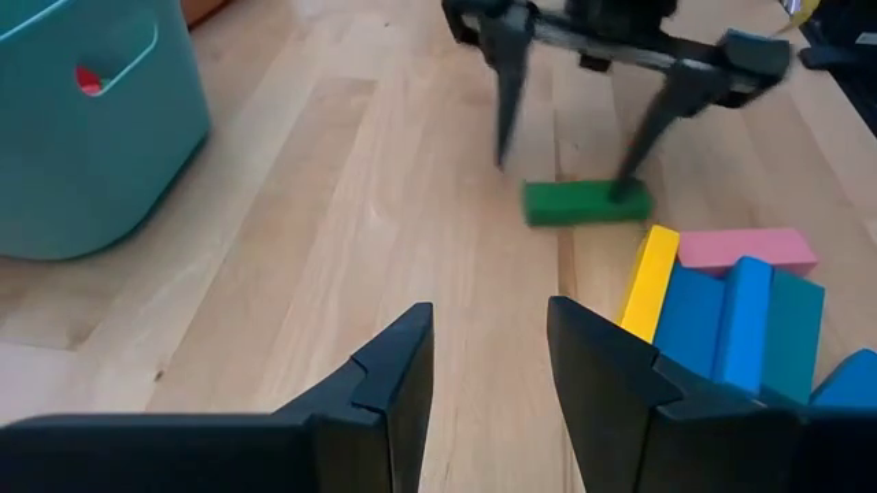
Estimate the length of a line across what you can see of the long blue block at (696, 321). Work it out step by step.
Physical size ≈ 2.6 cm
Opposite edges: (661, 312), (718, 327)
Size in the image = √((718 − 661)² + (327 − 312)²) = 59 px
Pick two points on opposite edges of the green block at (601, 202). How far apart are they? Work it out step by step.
Physical size ≈ 7.8 cm
Opposite edges: (523, 204), (651, 201)
Size in the image = √((651 − 523)² + (204 − 201)²) = 128 px
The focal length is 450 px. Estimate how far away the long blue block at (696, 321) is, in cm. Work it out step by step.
Distance = focal length × physical size ÷ size in the image = 450 × 2.6 ÷ 59 = 19.8 cm
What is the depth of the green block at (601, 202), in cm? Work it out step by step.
Distance = focal length × physical size ÷ size in the image = 450 × 7.8 ÷ 128 = 27.4 cm
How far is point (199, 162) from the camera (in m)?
0.297
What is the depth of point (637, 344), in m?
0.078
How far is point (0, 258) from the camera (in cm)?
24.6
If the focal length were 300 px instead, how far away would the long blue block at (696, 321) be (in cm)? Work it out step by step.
Distance = focal length × physical size ÷ size in the image = 300 × 2.6 ÷ 59 = 13.2 cm
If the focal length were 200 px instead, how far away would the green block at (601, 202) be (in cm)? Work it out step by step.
Distance = focal length × physical size ÷ size in the image = 200 × 7.8 ÷ 128 = 12.2 cm
